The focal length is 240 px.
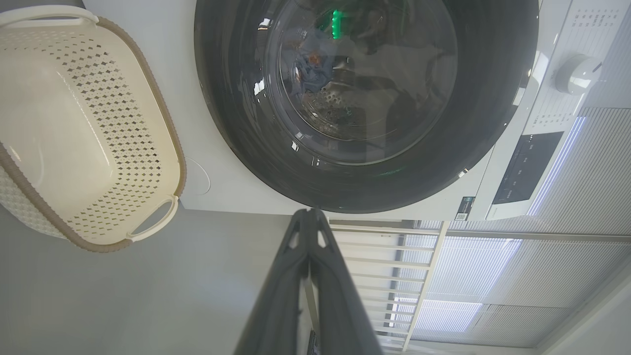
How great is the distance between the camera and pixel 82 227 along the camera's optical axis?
1.217ft

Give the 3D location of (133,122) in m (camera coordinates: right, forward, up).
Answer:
(-0.323, 0.417, 0.087)

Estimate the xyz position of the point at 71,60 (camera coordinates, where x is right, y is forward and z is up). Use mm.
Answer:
(-349, 323, 159)

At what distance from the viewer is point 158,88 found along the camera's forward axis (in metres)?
0.391

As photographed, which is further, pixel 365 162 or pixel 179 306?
pixel 179 306

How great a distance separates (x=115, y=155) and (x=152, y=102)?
142 millimetres

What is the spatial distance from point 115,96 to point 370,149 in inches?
17.71

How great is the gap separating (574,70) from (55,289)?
0.818 m

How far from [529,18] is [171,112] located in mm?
551

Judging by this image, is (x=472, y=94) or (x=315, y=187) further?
(x=315, y=187)

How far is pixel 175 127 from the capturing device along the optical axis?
46.6 centimetres

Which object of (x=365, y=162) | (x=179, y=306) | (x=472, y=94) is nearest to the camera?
(x=472, y=94)

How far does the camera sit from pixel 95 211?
1.331 ft

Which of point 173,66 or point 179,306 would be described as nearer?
point 173,66

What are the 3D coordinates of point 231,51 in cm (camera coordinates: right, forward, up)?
(-12.3, 34.8, 17.6)

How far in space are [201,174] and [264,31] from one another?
325 millimetres

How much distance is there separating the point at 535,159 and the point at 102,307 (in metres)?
0.816

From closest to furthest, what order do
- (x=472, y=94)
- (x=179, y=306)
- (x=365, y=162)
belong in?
(x=472, y=94), (x=365, y=162), (x=179, y=306)

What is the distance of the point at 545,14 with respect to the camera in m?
0.282

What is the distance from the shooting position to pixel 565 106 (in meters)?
0.349

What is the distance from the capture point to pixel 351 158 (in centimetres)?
46.6

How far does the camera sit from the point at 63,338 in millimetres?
352

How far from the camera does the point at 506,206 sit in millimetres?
467
